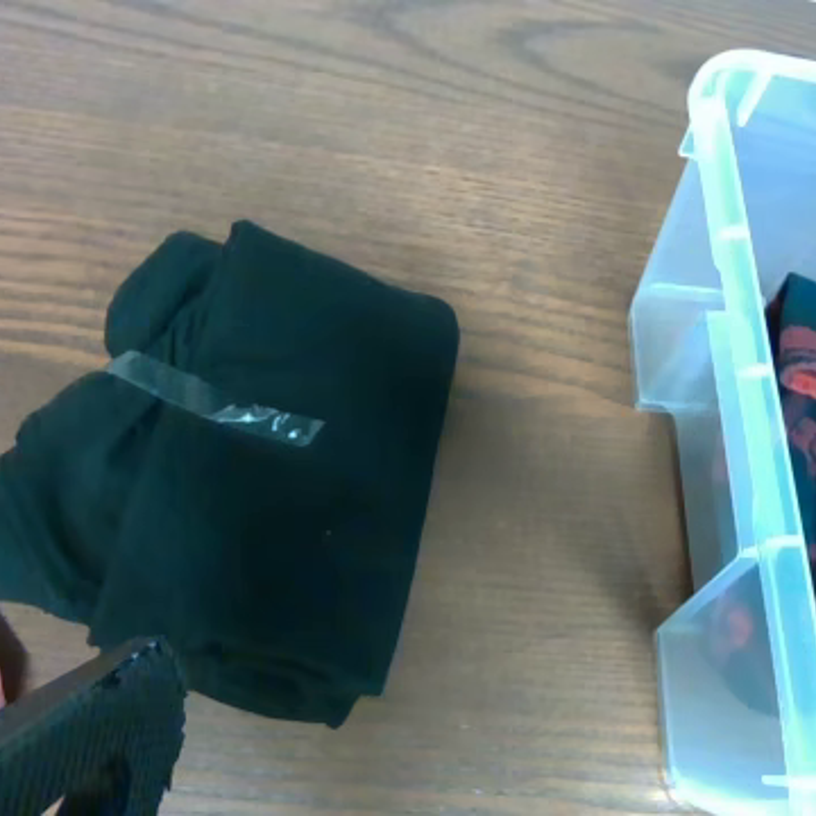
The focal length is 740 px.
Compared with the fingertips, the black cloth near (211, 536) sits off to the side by 101 millimeters to the left.
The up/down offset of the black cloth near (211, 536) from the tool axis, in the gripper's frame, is 73 millimeters down.
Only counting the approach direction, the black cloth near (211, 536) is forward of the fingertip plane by 129 millimeters.
